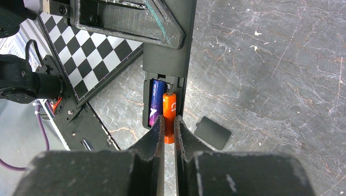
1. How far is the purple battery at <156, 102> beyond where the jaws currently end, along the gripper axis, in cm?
0.9 cm
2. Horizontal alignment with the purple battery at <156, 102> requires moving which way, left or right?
Left
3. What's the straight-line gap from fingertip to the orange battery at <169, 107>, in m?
0.018 m
